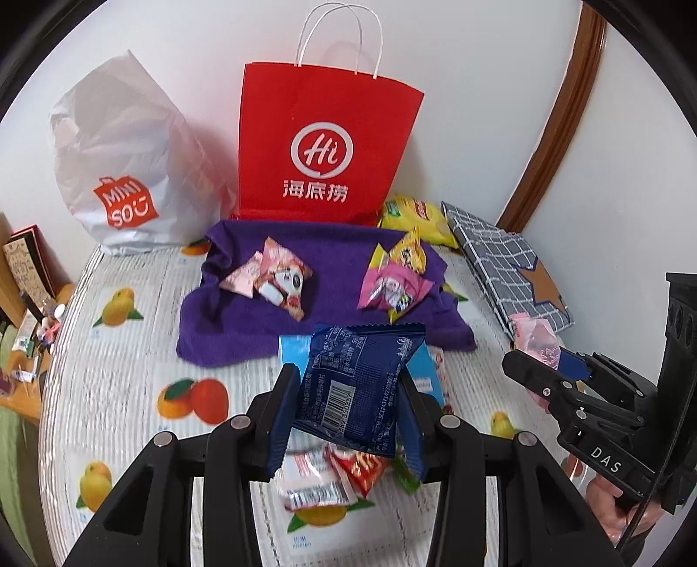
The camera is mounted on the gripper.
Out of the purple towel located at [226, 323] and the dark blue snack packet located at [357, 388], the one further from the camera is the purple towel.
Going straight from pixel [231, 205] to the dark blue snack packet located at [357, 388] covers 40.7 centimeters.
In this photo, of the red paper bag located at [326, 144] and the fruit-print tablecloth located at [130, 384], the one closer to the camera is the fruit-print tablecloth.
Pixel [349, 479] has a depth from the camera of 20.1 centimeters.
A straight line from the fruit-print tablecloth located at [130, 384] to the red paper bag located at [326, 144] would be 38.2 centimeters long.
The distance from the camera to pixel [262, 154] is 30.6 centimeters.
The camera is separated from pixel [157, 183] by 25.2 centimeters.
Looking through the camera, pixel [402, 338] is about 11.3 centimeters away.
